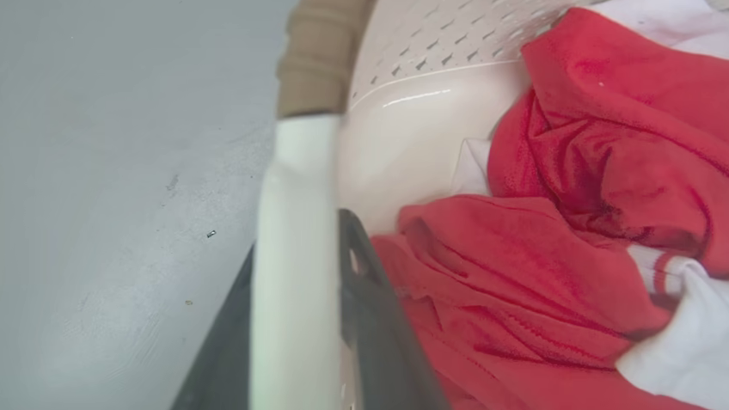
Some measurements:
The camera's distance to the spot at (x=140, y=61) comes out to 17 inches.
The camera's distance to the spot at (x=7, y=49) comes out to 16 inches.
The camera's distance to the spot at (x=252, y=150) comes out to 18 inches.
